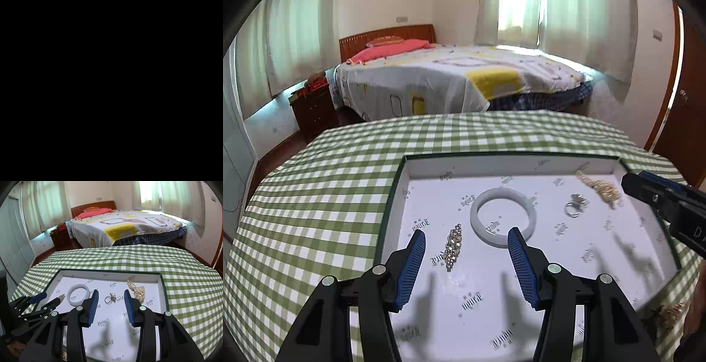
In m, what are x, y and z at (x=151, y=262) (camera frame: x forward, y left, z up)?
(0.272, -0.138, 0.029)

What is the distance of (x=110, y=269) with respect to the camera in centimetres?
28.3

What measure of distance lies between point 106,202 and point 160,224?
7.180 ft

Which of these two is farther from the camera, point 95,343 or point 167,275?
point 167,275

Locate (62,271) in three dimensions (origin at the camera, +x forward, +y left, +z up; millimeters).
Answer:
(279, 181, -3)

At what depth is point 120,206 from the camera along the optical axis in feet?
6.638

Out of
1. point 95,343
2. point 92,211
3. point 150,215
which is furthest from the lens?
point 92,211

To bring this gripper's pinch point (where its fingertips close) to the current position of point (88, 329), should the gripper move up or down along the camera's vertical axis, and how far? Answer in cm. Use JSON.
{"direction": "down", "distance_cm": 9.1}

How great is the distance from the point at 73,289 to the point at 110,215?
46.94 inches

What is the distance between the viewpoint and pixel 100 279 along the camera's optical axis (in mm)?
254

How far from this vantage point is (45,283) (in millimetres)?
280

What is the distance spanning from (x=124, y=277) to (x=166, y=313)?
16.9cm

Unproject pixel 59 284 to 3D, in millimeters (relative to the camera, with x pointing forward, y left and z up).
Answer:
(263, 183, -48)

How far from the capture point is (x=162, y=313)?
144mm

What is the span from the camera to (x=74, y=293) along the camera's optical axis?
228 millimetres

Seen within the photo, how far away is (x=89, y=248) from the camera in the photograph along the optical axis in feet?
1.561

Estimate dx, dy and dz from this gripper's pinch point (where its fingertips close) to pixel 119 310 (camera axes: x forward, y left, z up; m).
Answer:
(0.048, -0.017, -0.053)

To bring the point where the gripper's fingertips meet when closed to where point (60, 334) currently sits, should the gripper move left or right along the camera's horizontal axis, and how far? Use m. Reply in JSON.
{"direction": "left", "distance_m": 0.046}

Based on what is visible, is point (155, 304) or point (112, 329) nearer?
point (112, 329)

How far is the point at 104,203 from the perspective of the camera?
2002 millimetres

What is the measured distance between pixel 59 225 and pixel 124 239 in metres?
1.936

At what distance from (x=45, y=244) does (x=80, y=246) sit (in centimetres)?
120.7

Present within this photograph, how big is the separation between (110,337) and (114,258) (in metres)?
0.255

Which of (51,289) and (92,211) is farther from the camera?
(92,211)

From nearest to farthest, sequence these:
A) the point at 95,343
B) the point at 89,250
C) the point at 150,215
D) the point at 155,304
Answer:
the point at 95,343 < the point at 155,304 < the point at 89,250 < the point at 150,215

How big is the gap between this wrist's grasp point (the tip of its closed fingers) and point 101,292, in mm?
99

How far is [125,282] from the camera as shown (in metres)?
0.234
